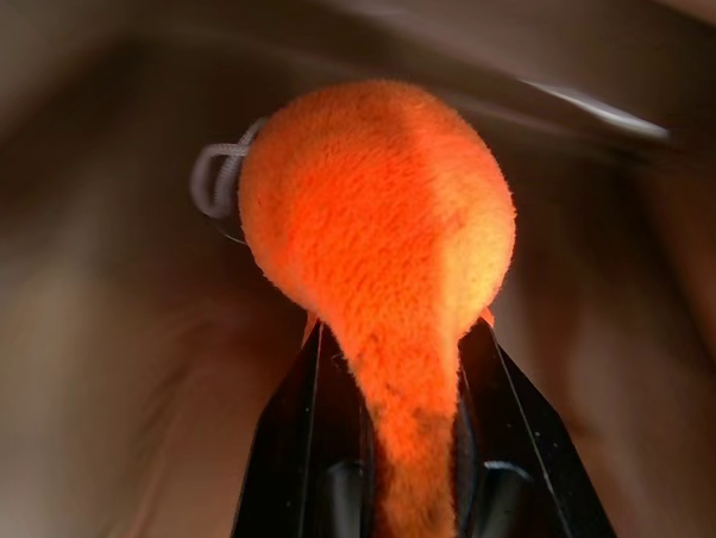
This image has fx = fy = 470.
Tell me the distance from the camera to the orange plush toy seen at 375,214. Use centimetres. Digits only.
6.8
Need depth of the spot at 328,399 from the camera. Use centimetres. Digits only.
6.3
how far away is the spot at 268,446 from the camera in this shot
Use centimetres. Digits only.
6.1
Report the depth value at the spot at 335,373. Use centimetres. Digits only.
6.6
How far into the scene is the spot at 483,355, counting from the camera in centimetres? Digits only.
7.1
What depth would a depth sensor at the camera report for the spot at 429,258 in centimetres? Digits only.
6.4
